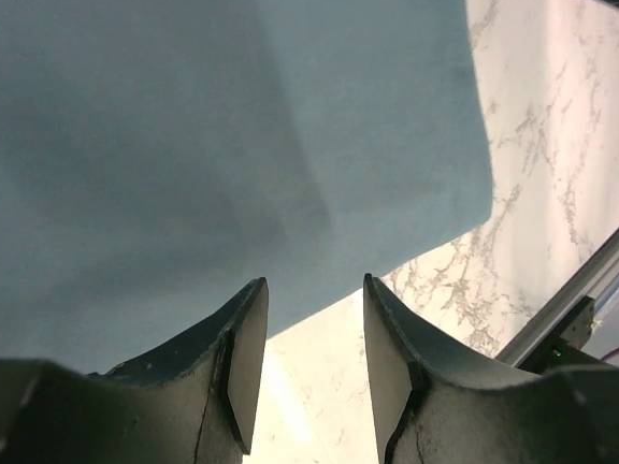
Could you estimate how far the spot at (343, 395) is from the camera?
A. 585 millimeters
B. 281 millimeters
B. 281 millimeters
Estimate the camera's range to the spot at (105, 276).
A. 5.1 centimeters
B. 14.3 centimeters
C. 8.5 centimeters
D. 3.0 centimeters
B. 14.3 centimeters
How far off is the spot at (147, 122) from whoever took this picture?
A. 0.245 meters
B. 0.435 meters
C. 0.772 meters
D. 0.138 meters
D. 0.138 meters
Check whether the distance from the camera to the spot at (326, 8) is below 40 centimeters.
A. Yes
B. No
A. Yes
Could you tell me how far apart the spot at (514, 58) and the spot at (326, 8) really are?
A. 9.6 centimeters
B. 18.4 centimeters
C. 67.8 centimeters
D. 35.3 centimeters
B. 18.4 centimeters
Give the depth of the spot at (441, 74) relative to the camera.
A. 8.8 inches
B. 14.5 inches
A. 8.8 inches
